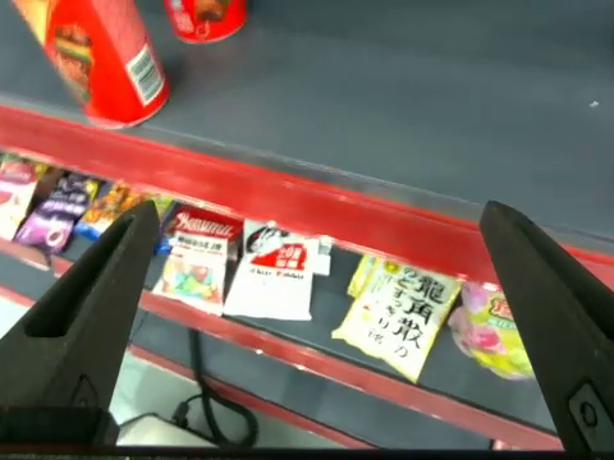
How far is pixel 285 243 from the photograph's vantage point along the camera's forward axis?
0.662 metres

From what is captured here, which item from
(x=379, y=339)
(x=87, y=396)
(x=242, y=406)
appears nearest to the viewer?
(x=87, y=396)

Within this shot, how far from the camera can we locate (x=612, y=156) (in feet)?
0.853

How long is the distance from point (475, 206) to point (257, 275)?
1.474 ft

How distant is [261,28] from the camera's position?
361 mm

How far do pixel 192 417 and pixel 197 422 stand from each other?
0.059 feet

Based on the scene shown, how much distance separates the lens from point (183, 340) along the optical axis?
1.038 meters

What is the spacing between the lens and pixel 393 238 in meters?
0.262

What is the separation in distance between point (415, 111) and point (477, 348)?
1.288ft

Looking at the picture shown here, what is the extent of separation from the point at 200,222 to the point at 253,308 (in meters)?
0.170

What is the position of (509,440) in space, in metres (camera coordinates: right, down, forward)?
(0.267, 0.279, 0.576)

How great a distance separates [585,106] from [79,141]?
1.164 feet

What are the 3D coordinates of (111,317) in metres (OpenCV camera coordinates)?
(-0.043, 0.019, 0.090)

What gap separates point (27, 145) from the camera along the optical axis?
1.110 ft

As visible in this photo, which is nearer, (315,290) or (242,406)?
(315,290)

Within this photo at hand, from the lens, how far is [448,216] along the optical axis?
9.64 inches

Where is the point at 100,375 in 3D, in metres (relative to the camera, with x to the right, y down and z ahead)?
(-0.043, 0.030, 0.085)

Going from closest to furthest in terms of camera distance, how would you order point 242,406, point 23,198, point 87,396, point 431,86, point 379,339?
point 87,396
point 431,86
point 379,339
point 23,198
point 242,406

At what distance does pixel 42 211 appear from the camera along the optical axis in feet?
2.526

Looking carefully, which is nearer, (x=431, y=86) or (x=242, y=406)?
(x=431, y=86)

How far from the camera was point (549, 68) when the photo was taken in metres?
0.308

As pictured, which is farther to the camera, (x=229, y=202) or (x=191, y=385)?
(x=191, y=385)

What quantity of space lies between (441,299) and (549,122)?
0.383 m
